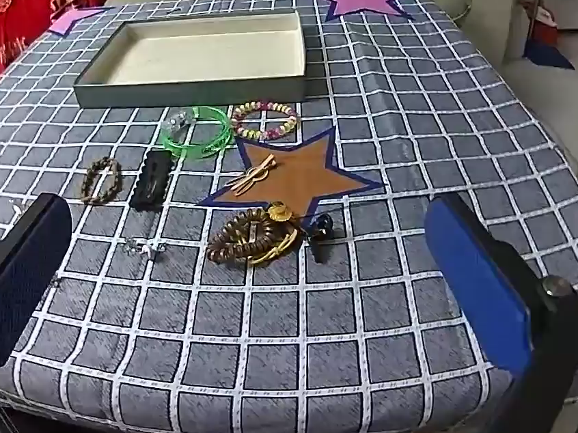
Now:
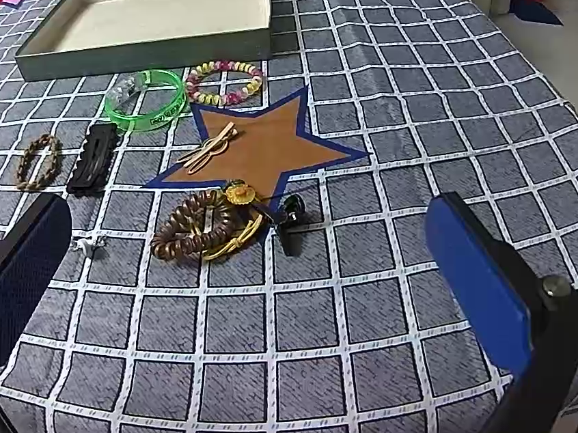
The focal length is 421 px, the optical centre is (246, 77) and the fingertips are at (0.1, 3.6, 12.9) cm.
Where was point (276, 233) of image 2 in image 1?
[308, 244]
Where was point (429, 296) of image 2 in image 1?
[429, 297]
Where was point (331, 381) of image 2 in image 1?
[349, 359]
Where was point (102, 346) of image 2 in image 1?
[162, 331]
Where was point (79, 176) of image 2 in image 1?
[139, 194]
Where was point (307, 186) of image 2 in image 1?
[333, 209]
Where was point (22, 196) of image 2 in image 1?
[86, 208]
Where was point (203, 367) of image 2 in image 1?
[248, 347]
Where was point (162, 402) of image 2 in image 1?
[213, 375]
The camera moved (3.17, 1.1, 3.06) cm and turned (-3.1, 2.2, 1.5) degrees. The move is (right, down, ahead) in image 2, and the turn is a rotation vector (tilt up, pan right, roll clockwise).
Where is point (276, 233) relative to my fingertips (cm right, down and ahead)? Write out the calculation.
Same point in image 1: (308, 244)
Lens distortion: too large to triangulate
Estimated depth ≈ 25.9 cm
Right of the camera ≈ 1.9 cm
Down from the camera ≈ 10.1 cm
Offset = (right, down, depth) - fingertips = (1.9, 10.1, 25.9) - (0.1, 3.6, 12.9) = (1.8, 6.5, 13.0) cm
Is that point where the fingertips would close? no
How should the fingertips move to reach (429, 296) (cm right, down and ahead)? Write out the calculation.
Same point in image 1: (429, 297)
Lens distortion: too large to triangulate
Estimated depth ≈ 20.4 cm
Right of the camera ≈ 10.6 cm
Down from the camera ≈ 12.7 cm
Offset = (right, down, depth) - fingertips = (10.6, 12.7, 20.4) - (0.1, 3.6, 12.9) = (10.5, 9.1, 7.5) cm
Is that point where the fingertips would close? no
